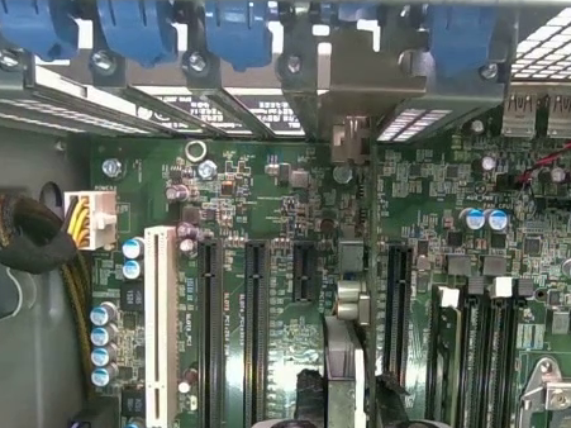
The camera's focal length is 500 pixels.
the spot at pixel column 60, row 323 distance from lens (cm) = 21.6
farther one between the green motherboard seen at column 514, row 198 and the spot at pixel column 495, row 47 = green motherboard seen at column 514, row 198
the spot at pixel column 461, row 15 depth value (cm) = 8.7
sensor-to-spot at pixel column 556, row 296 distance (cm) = 20.6
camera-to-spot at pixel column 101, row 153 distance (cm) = 22.2
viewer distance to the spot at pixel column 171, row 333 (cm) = 21.7
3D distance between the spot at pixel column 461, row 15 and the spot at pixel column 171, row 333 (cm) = 17.6
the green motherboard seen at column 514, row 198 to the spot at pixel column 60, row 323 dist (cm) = 20.1
